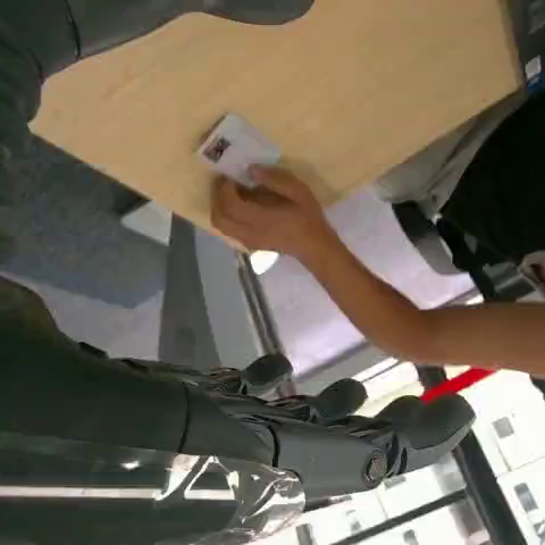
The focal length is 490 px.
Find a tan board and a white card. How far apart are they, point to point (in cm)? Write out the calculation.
Tan board: pixel (358, 80), depth ≈ 49.5 cm
White card: pixel (237, 148), depth ≈ 50.7 cm
Gap across the image ≈ 14.0 cm
Depth gap = 50.7 - 49.5 = 1.2 cm
Total distance = √(gap across the image² + depth gap²) = √(14.0² + 1.2²) = 14.1 cm
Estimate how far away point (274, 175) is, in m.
0.542
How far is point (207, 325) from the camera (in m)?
1.358
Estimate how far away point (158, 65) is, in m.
0.395
